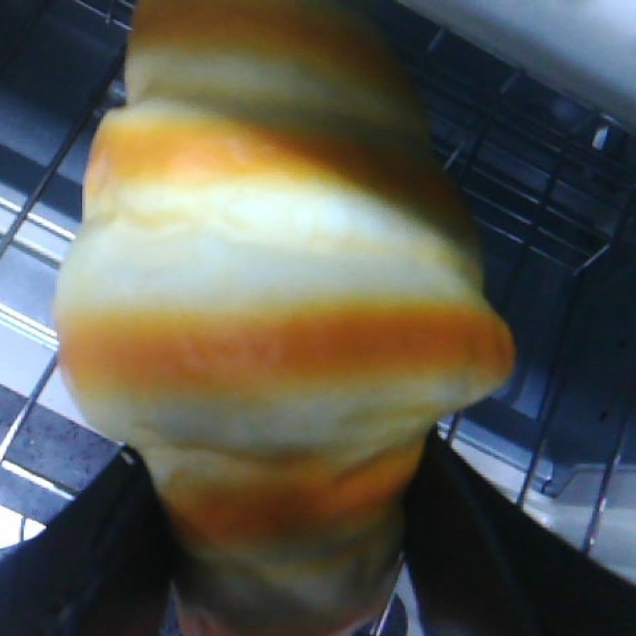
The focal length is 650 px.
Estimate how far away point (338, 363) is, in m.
0.08
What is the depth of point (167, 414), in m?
0.08
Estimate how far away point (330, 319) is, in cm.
8.0
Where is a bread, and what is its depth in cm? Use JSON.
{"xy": [274, 317], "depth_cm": 7.9}
